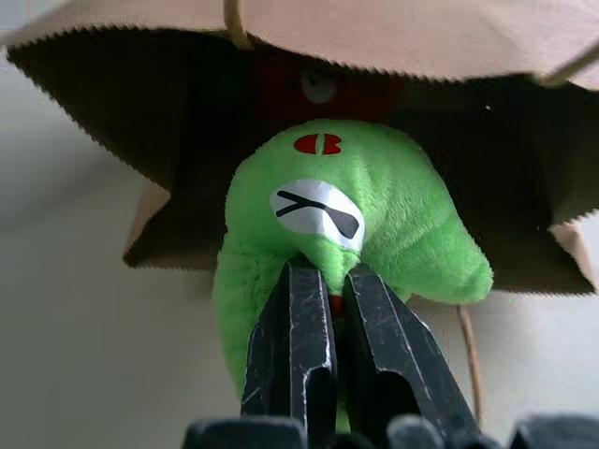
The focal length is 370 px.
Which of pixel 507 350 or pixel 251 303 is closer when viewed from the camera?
pixel 251 303

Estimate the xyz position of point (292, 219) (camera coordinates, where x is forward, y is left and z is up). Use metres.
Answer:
(0.089, 0.000, 0.001)

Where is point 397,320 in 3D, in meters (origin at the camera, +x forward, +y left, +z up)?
(0.067, -0.019, -0.017)

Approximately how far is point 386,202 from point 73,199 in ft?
0.623

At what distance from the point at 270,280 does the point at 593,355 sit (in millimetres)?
162

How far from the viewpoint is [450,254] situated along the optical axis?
104 mm

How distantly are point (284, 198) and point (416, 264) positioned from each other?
0.041m

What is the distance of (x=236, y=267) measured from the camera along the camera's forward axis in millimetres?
101

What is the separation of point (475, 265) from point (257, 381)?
77 mm

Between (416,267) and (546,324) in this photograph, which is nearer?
(416,267)

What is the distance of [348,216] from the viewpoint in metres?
0.090

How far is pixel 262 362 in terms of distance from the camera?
0.064m

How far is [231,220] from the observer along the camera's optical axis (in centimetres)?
10.5

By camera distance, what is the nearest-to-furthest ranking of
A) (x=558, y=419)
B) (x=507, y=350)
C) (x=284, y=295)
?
(x=558, y=419) < (x=284, y=295) < (x=507, y=350)

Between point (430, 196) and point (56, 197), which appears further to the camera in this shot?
point (56, 197)

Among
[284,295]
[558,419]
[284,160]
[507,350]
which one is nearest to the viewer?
[558,419]

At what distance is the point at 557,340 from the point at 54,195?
10.80 inches

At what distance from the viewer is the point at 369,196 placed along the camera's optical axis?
9.6 cm

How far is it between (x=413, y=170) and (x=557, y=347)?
0.411 ft

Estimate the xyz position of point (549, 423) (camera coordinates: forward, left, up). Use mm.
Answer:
(47, -33, -26)

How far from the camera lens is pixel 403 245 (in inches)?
3.95

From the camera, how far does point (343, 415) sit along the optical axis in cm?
6.8

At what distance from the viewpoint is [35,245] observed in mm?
197
